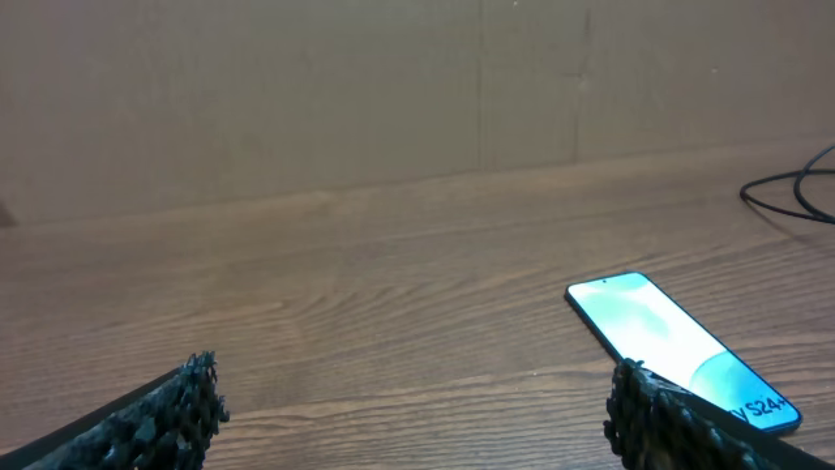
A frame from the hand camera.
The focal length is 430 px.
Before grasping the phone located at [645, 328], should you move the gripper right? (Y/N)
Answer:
Y
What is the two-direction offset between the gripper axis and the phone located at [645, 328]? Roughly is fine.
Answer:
right 7 in, down 5 in
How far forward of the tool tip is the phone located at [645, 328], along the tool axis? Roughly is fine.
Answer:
7 in
